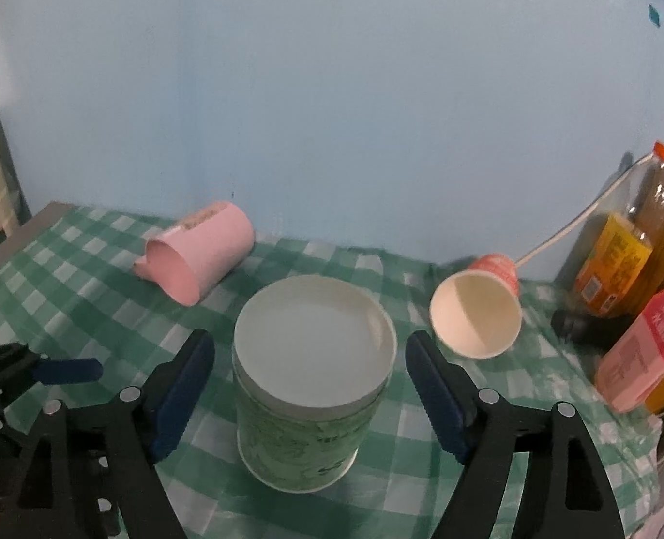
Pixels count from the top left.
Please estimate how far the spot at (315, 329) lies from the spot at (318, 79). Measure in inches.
10.0 in
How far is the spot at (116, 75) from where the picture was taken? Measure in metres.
0.242 m
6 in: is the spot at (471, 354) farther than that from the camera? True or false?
true
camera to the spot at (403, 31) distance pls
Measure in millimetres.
209 mm
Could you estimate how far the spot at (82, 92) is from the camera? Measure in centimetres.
25.1 cm
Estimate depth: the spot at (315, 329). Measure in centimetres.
10.6 cm
